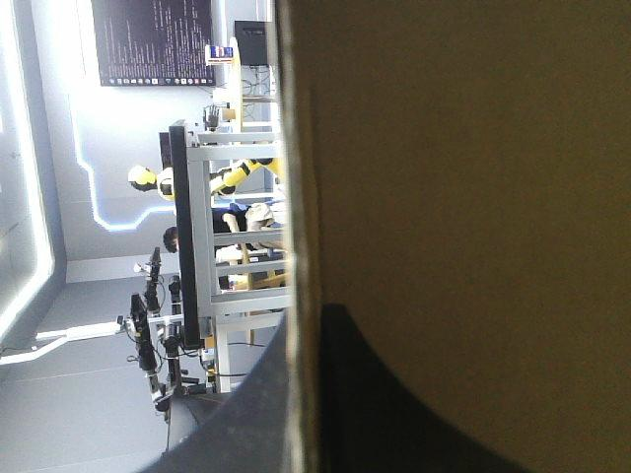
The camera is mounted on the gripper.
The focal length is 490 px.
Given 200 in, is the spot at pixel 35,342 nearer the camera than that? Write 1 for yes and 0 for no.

1

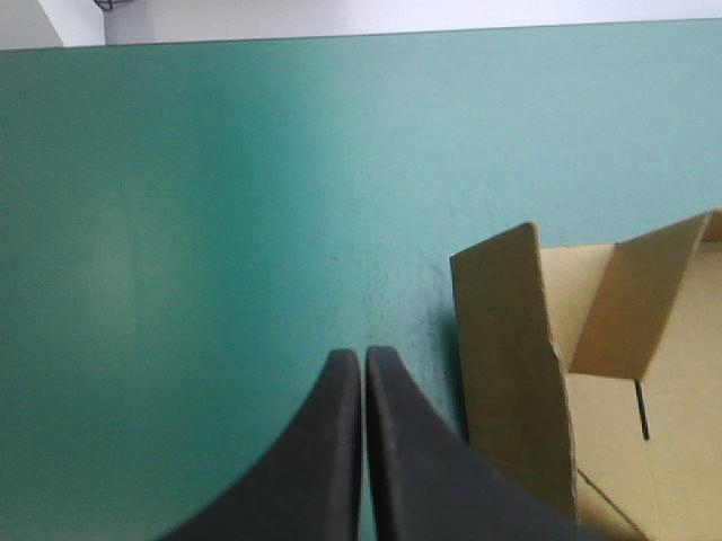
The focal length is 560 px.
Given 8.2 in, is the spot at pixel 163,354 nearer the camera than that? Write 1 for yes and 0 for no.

0

